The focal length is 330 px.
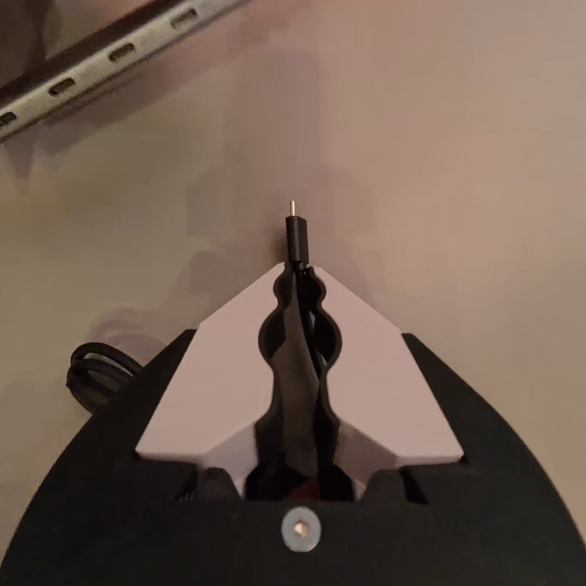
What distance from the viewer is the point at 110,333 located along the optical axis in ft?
0.50

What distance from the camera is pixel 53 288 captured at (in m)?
0.16

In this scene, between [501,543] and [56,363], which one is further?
[56,363]

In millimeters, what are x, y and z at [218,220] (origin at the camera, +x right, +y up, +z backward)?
(-37, 35, -166)

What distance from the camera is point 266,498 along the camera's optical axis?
0.14m

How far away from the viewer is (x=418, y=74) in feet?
0.61

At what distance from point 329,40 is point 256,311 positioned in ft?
0.57

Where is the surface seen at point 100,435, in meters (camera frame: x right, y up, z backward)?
(-0.038, -0.029, -0.067)

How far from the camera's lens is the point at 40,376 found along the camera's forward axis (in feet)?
0.48

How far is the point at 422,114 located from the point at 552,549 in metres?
0.19

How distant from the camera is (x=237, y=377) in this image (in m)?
0.08

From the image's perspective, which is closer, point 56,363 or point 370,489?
point 370,489

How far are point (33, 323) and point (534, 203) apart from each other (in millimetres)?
253

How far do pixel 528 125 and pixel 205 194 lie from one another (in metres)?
0.18

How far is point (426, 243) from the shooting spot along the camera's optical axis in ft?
0.55

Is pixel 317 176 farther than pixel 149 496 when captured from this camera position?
Yes

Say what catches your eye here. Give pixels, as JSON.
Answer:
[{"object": "black usb-c cable", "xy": [296, 243]}]

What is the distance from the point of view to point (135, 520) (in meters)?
0.05
